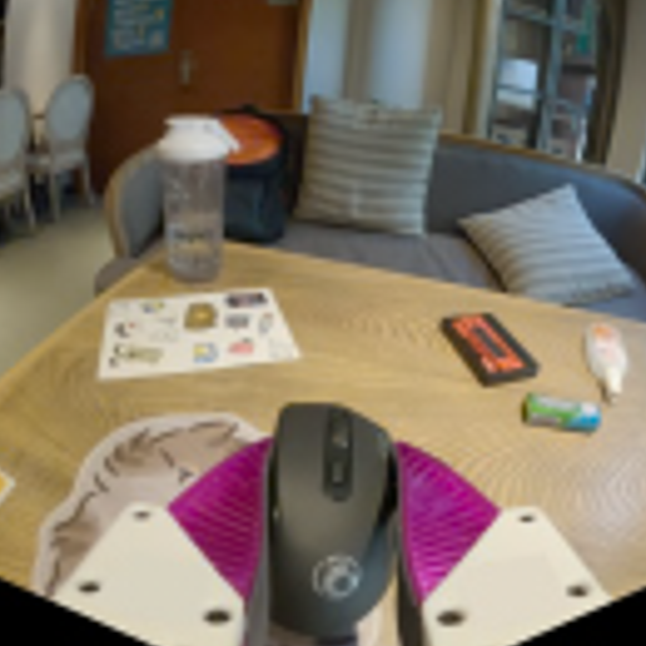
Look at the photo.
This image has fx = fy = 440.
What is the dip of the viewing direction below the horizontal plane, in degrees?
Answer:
34
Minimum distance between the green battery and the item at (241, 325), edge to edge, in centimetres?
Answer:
25.2
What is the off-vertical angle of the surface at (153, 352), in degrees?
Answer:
90
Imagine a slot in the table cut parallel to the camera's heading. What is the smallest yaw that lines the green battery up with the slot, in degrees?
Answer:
74
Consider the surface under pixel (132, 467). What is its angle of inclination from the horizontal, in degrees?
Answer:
0
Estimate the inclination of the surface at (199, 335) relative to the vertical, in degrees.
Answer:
89
